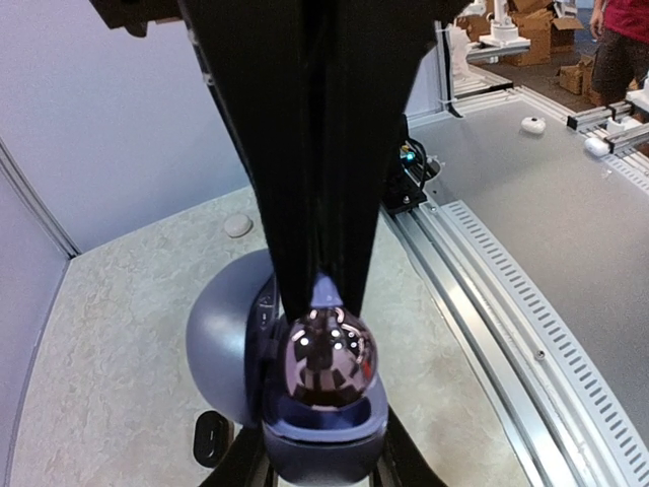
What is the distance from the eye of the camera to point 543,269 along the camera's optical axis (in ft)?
1.268

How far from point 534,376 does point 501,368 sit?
1.54 inches

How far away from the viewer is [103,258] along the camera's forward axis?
66.1cm

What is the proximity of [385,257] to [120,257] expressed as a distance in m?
0.546

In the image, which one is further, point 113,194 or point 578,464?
point 113,194

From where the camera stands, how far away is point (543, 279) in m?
0.376

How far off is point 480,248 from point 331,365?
43.8 centimetres

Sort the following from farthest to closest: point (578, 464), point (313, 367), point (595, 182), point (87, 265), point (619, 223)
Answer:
1. point (87, 265)
2. point (595, 182)
3. point (619, 223)
4. point (578, 464)
5. point (313, 367)

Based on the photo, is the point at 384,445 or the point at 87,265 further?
the point at 87,265

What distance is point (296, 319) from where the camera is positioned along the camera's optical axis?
6.5cm

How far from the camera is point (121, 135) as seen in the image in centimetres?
62.7

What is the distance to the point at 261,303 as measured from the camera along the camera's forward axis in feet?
0.254

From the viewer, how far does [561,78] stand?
246.5 cm

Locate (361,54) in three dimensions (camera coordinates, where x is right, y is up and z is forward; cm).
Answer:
(0.6, 2.8, 4.7)

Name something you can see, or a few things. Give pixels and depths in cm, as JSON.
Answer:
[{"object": "case", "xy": [325, 441], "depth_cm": 6.0}]

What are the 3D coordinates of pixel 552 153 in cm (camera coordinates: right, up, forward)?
(44.6, 16.5, 55.4)

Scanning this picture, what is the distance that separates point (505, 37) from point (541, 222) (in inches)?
39.47

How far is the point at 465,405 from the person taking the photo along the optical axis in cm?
30.0
